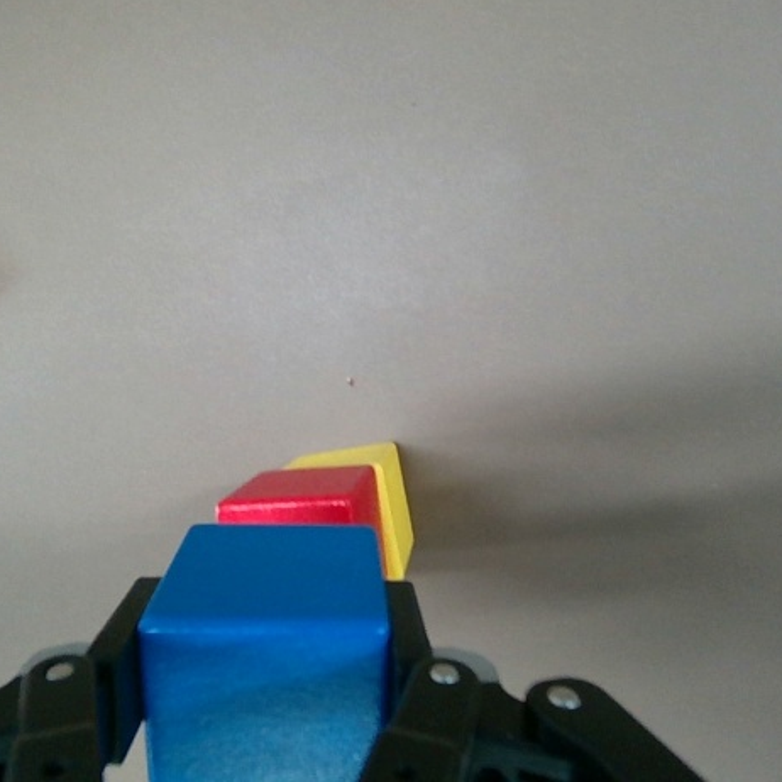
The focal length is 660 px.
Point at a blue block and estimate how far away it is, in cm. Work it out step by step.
Location: (266, 630)
Endpoints: (143, 653), (386, 653)
Size in pixels = 386 - 143 = 243 px
Real size ≈ 4.8 cm
Depth = focal length * real size / size in pixels = 660 * 4.8 / 243 = 13.0 cm
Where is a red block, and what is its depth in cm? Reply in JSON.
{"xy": [337, 495], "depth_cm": 19.8}
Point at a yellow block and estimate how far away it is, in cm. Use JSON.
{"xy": [396, 512], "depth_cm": 27.6}
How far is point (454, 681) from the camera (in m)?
0.112
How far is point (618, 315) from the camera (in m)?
0.279
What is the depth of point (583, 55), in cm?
27.3
